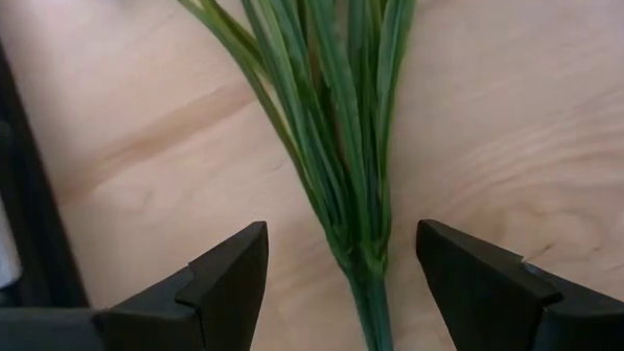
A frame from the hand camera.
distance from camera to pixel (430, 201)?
4.5 in
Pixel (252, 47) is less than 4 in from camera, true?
nope
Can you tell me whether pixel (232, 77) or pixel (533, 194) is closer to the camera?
pixel (533, 194)
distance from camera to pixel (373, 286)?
4.4 in
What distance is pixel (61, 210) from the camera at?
6.2 in
